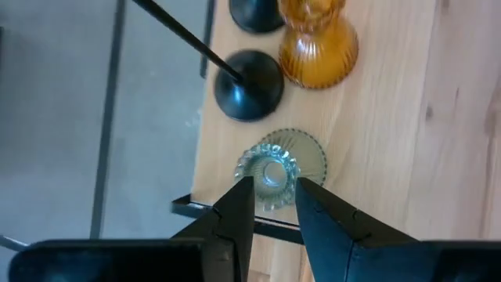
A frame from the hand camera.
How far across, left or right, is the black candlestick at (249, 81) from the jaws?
left 14mm
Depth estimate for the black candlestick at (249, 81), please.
219mm
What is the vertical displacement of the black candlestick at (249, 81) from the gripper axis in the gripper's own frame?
up 31mm
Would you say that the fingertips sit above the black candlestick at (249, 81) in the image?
no
